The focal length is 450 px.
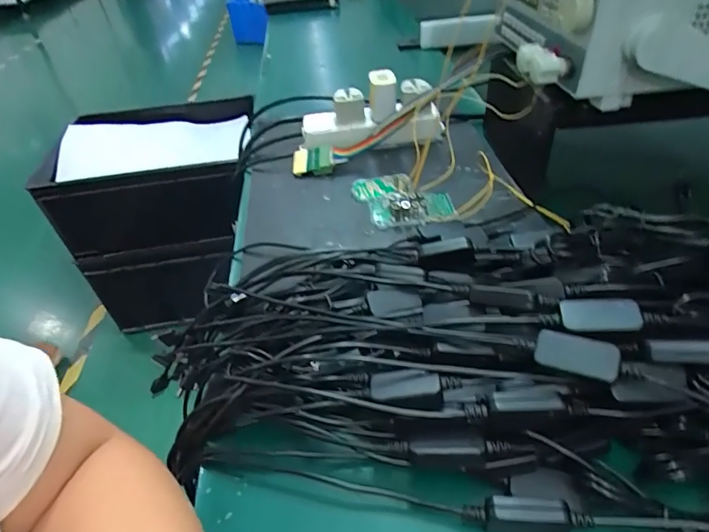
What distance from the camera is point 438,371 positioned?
26.8 cm

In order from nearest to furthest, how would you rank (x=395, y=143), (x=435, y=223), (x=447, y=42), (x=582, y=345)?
(x=582, y=345) < (x=435, y=223) < (x=395, y=143) < (x=447, y=42)

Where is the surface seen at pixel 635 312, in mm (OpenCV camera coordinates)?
(160, 26, 255)

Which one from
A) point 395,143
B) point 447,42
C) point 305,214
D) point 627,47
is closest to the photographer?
point 627,47

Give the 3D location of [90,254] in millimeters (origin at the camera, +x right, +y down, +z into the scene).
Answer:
(-665, -28, 1130)

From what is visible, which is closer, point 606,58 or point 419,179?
point 606,58

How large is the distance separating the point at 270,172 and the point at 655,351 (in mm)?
432

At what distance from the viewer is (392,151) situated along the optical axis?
558 millimetres

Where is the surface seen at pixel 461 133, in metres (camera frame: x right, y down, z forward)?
(0.142, -0.177, 0.596)

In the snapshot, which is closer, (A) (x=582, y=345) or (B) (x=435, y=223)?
(A) (x=582, y=345)

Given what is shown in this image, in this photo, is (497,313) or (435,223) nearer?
(497,313)

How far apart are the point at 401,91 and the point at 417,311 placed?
330mm

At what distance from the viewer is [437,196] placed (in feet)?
1.55

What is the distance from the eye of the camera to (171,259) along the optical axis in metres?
1.15

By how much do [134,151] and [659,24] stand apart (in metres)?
1.53

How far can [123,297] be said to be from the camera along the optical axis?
1.21m

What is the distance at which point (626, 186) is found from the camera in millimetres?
493

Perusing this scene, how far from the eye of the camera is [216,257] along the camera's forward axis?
114.2 centimetres

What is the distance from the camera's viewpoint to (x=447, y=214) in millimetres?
439

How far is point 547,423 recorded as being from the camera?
25.2 cm

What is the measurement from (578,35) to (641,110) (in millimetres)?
90

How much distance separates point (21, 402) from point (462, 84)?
521mm

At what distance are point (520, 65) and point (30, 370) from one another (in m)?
0.43
